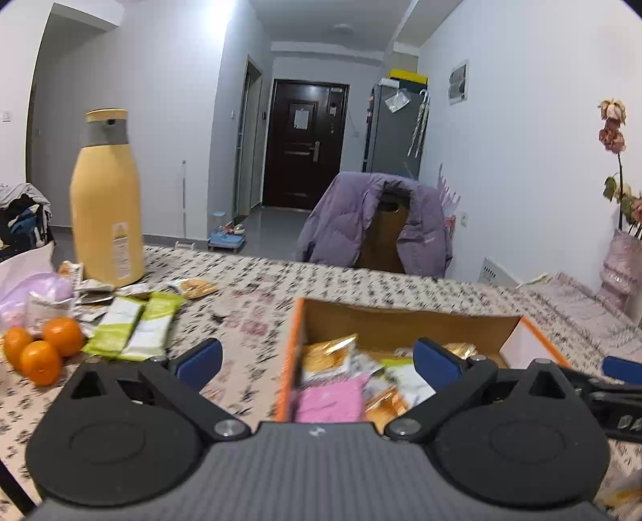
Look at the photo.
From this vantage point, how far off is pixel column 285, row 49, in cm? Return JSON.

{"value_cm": 356.1}

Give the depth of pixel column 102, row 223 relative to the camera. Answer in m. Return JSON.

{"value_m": 0.392}

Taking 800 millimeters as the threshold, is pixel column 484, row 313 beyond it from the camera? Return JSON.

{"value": false}

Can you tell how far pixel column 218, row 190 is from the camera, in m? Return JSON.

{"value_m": 2.826}

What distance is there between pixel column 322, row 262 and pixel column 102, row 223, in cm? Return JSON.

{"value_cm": 87.1}

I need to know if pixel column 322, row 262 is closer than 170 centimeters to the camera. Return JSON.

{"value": true}

